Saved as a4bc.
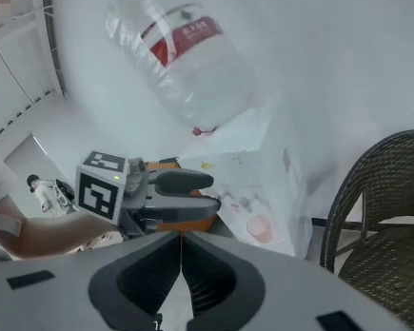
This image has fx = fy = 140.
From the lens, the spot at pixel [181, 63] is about 11 in away.
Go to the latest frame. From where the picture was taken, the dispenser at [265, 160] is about 12 in away.
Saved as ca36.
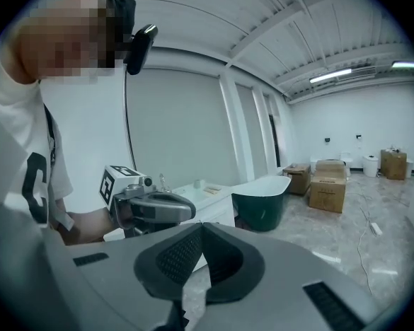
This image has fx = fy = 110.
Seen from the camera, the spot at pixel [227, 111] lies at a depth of 71 in.
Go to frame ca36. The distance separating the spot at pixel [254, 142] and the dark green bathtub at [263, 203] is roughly 60 in.
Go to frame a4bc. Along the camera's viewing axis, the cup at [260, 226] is 20 in out.
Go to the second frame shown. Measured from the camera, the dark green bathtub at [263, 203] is 40 in away.
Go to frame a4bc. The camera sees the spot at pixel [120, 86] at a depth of 36 in.
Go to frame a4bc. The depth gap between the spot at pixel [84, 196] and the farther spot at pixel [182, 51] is 5 in.
